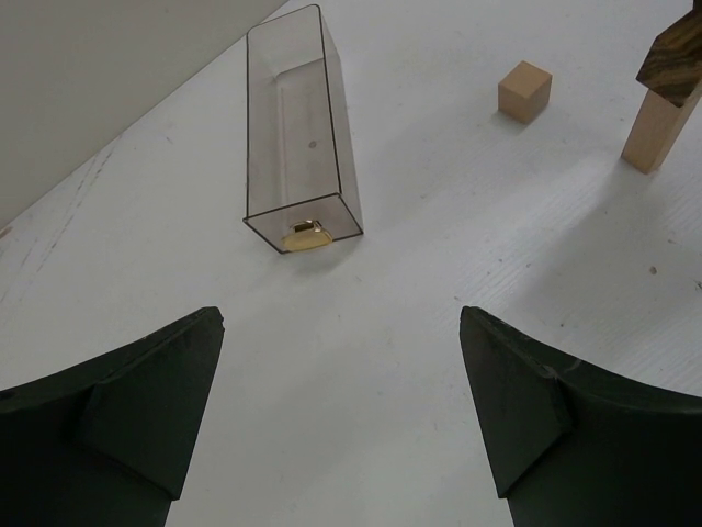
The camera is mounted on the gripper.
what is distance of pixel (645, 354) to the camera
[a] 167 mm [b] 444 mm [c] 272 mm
c
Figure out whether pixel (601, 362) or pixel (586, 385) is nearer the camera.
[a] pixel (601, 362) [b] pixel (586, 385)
b
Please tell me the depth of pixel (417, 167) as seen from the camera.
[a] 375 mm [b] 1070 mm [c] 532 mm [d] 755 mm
a
